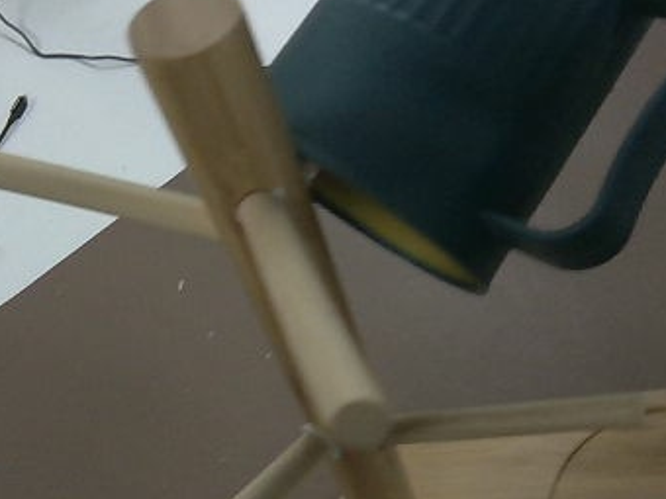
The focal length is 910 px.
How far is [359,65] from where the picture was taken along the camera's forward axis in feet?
0.703

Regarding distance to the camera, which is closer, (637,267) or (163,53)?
(163,53)

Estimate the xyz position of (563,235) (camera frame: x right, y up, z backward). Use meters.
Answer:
(0.051, 0.003, -0.207)

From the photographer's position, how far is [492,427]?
10.80 inches

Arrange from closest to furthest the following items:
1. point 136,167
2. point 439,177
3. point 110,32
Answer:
point 439,177
point 136,167
point 110,32

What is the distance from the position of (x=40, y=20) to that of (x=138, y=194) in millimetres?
791

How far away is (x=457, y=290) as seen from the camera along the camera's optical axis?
47.8cm

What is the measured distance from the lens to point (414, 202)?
0.686 feet

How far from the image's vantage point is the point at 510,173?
21.7cm

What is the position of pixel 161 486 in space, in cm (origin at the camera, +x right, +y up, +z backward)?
(-8.2, -11.3, -44.0)

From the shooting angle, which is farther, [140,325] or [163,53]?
[140,325]

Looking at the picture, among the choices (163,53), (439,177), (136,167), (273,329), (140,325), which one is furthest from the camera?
(136,167)

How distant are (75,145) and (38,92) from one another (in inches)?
4.00

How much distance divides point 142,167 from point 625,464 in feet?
1.556

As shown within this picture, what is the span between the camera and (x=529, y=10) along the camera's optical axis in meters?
0.213

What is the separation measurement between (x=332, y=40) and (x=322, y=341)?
100mm

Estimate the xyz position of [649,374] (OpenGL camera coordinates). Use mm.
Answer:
(143, -56, -428)

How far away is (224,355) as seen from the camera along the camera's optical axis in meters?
0.481

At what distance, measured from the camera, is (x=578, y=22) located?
0.217 m

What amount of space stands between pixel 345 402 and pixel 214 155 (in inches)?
2.92

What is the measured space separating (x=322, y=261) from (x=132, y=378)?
28.7 centimetres

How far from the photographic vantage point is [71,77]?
85.0 centimetres

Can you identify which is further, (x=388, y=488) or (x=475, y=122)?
(x=388, y=488)
